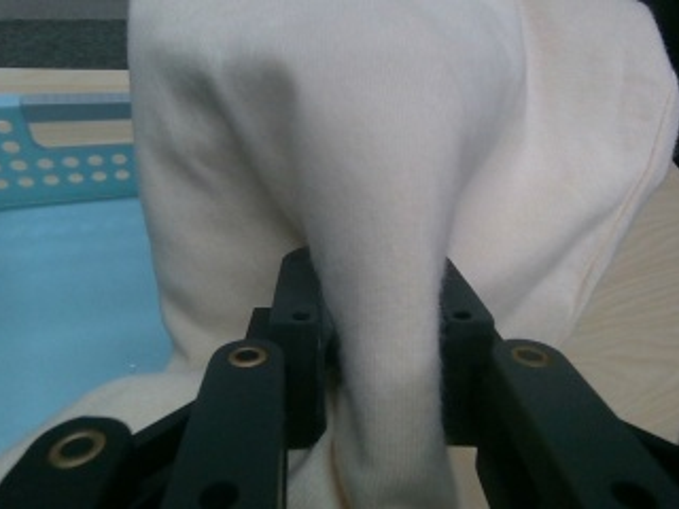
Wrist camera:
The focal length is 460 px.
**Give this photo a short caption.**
Gripper holding pale fabric beside blue basket

**Can you tell how far the spot at <629, 158> is from the camera?**
146mm.

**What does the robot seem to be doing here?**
It seems to be picking up or moving a piece of fabric with its gripper.

**Of the spot at <5, 39> and the cream cloth seen at <376, 181>, which sits deeper in the scene?**
The spot at <5, 39>.

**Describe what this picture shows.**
A black two-fingered gripper pinches a pale, folded piece of fabric, with a blue plastic basket on the left and a light wood-look surface around it.

